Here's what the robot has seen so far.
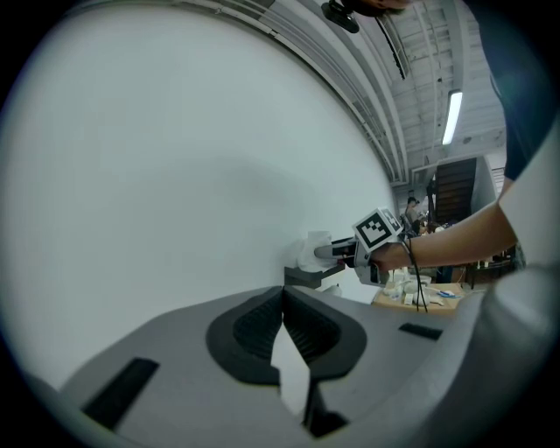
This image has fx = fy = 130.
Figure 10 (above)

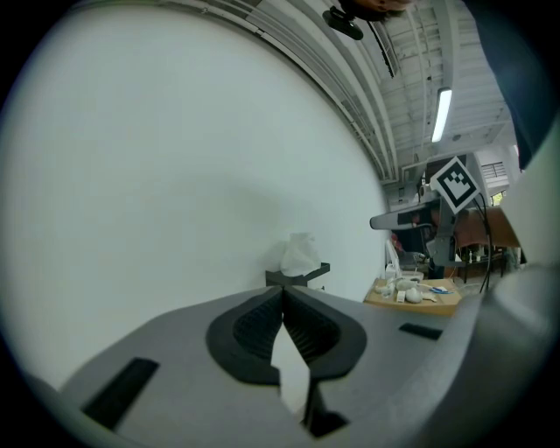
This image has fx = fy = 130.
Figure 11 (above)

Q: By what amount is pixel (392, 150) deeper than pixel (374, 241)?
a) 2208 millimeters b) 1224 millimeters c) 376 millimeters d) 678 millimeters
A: c)
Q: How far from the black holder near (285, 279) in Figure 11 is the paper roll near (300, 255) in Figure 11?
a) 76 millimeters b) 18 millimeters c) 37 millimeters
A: a)
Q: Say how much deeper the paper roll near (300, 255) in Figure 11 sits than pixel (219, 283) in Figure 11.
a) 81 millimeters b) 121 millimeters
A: a)
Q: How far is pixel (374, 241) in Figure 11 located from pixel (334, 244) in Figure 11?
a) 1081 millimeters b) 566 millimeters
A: a)
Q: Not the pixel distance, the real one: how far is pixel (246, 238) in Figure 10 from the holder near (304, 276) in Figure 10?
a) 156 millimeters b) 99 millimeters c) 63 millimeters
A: a)
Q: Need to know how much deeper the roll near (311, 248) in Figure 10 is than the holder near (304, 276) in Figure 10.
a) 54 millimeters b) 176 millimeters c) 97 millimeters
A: a)
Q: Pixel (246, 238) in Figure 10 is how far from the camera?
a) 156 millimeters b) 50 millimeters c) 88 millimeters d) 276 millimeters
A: d)
